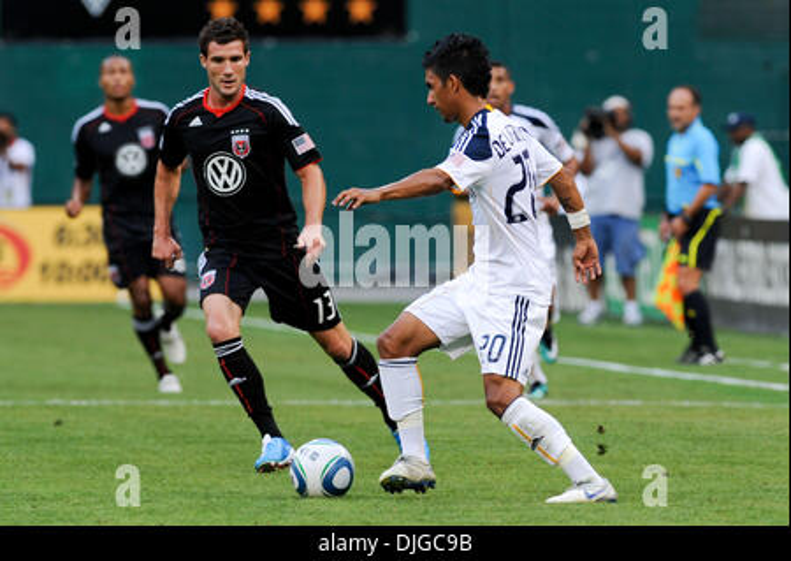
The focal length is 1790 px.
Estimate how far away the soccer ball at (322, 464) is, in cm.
830.5
